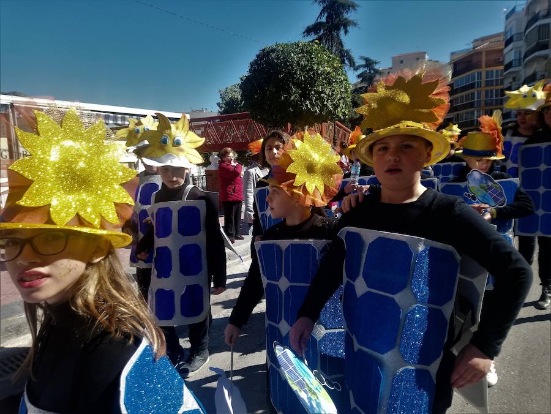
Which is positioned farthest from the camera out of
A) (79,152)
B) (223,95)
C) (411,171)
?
(223,95)

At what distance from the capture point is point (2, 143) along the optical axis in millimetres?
1006

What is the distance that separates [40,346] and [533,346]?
3717mm

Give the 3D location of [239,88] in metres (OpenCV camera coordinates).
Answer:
(-0.80, -2.64, 7.99)

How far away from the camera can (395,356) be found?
4.26 feet

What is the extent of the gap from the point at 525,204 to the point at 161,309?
2.95 meters

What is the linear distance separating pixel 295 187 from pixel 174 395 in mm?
1214

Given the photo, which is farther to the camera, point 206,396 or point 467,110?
point 467,110

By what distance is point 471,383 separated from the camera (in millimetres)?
1300

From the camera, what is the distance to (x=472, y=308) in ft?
4.48

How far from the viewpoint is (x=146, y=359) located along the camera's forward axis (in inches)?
39.7

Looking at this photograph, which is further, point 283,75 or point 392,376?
point 283,75

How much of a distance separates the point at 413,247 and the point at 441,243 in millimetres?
101

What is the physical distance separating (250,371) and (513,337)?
246cm

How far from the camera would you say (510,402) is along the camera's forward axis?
8.07 feet

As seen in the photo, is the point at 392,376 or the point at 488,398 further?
the point at 488,398

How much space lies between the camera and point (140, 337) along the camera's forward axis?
1050 millimetres

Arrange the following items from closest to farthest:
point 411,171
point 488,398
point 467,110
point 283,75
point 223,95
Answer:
1. point 411,171
2. point 488,398
3. point 283,75
4. point 223,95
5. point 467,110

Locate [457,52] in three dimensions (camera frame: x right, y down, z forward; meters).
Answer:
(35.48, -29.99, 69.81)

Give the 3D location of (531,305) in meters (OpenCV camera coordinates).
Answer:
(2.85, 1.10, 4.00)

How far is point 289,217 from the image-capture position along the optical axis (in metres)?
2.05

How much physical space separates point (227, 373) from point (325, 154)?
1940mm

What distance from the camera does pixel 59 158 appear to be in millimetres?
1070
